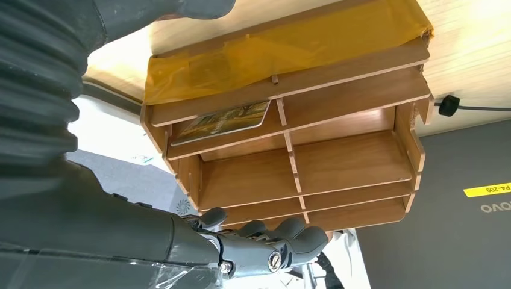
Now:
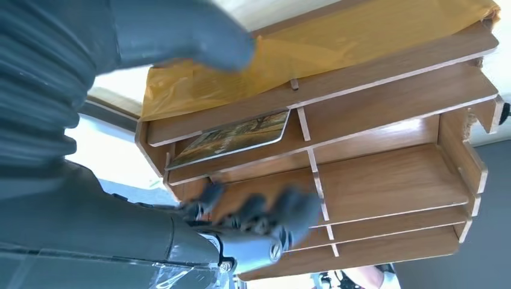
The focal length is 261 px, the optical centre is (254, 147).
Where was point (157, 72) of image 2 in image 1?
[157, 61]
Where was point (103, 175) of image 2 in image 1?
[100, 151]
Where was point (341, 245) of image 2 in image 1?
[311, 213]
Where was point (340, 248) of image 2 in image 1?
[311, 216]
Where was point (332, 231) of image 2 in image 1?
[304, 201]
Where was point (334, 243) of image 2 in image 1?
[305, 212]
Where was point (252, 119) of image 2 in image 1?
[239, 106]
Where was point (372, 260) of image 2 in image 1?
[336, 226]
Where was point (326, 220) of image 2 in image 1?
[299, 192]
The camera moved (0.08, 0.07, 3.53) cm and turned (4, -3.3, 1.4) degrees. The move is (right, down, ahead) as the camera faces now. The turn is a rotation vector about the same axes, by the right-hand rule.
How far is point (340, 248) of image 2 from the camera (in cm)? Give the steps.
Match in image 1: (311, 216)
Lens distortion: small
Corrected for the turn = (311, 216) rotated by (-4, 3.3, -1.4) degrees = (330, 235)
Parallax in y = 235 - 248 = -13 px
Pixels from centre = 235 - 147 = 88 px
Depth = (focal length * move down - pixels from centre * move ahead) / parallax = (261 * 0.07 - 88 * 3.53) / (-13) = (18.27 - 310.64) / (-13) = -292.37 / (-13) = 22.5 cm
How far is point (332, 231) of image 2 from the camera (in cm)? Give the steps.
Match in image 1: (304, 201)
Lens distortion: small
Corrected for the turn = (304, 201) rotated by (-4, 3.3, -1.4) degrees = (322, 220)
Parallax in y = 220 - 231 = -11 px
Pixels from centre = 220 - 147 = 73 px
Depth = (focal length * move down - pixels from centre * move ahead) / parallax = (261 * 0.07 - 73 * 3.53) / (-11) = (18.27 - 257.69) / (-11) = -239.42 / (-11) = 21.8 cm
